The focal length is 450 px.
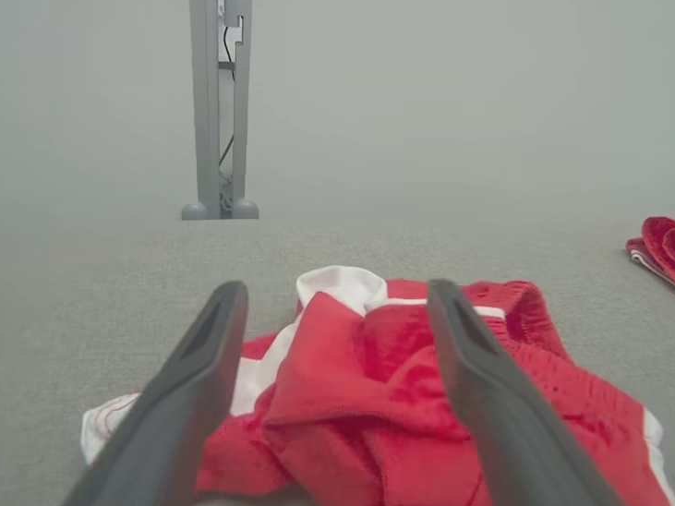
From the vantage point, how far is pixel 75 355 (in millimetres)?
236

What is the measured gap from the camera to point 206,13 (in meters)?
0.561

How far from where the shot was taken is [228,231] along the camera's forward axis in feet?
1.260

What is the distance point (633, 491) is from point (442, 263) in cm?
23.8

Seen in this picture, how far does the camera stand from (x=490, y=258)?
15.25 inches

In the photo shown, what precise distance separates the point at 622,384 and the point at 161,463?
28.6cm

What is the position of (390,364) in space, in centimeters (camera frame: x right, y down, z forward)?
(2.1, 4.4, 18.0)

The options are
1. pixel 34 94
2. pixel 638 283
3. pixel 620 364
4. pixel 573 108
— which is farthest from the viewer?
pixel 573 108

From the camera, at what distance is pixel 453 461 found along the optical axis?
141 mm

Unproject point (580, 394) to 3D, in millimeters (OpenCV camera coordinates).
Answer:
(90, 53, 166)

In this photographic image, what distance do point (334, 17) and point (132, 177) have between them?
353 millimetres

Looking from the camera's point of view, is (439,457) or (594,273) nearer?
(439,457)

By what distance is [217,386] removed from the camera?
8.0 centimetres

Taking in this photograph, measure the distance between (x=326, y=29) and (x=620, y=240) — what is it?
447 mm

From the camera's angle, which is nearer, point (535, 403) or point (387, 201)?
point (535, 403)

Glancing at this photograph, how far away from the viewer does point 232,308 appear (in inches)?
3.63

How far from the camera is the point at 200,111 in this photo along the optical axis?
620mm

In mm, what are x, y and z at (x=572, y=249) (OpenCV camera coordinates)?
(223, -3, 428)

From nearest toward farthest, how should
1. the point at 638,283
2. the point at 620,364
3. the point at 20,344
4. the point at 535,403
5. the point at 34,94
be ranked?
the point at 535,403 → the point at 20,344 → the point at 620,364 → the point at 638,283 → the point at 34,94

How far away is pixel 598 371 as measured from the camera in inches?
10.73

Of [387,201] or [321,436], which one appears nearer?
[321,436]

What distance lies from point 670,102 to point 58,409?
3.255 ft
